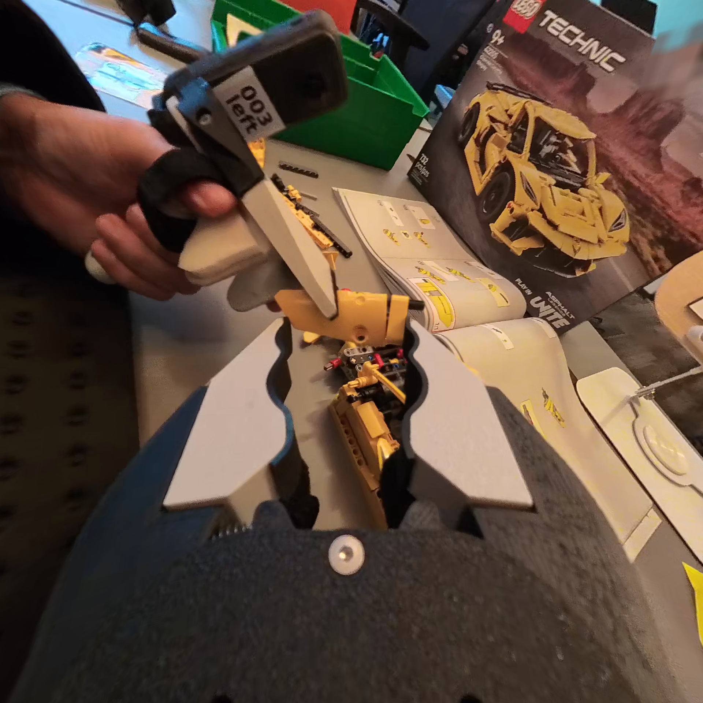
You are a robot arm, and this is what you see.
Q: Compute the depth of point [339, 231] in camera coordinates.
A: Roughly 14.7 inches
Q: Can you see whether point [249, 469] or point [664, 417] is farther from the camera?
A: Point [664, 417]
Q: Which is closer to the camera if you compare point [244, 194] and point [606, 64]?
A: Point [244, 194]
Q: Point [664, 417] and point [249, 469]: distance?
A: Roughly 23.3 inches
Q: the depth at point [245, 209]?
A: Roughly 5.5 inches
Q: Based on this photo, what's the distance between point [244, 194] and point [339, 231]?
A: Roughly 10.2 inches
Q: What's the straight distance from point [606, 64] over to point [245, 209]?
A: Roughly 17.8 inches
